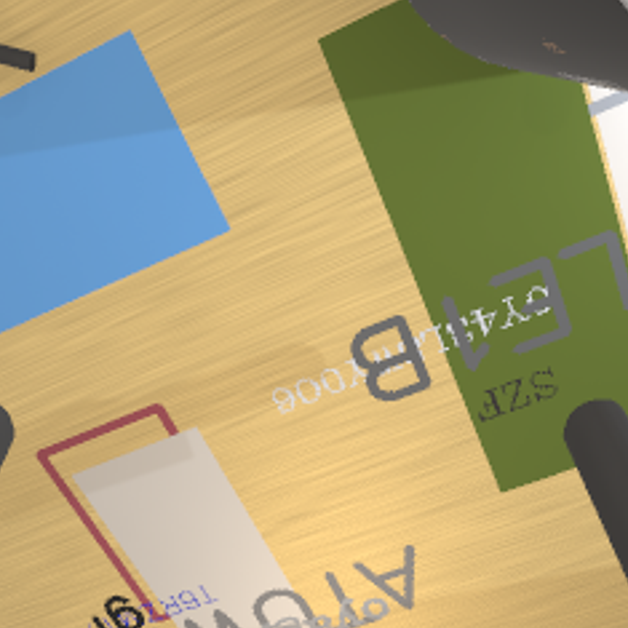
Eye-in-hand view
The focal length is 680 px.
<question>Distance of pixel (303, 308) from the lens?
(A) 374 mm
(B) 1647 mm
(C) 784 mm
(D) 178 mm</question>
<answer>(D)</answer>
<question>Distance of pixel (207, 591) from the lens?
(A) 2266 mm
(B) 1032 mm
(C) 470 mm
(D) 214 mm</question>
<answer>(D)</answer>
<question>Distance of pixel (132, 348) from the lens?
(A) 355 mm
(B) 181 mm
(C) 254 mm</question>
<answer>(B)</answer>
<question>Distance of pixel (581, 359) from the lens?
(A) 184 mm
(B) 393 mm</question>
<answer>(A)</answer>
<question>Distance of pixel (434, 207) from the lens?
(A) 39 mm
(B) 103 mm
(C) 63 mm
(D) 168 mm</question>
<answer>(D)</answer>
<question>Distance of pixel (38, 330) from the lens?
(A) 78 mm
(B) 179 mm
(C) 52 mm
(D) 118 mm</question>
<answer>(B)</answer>
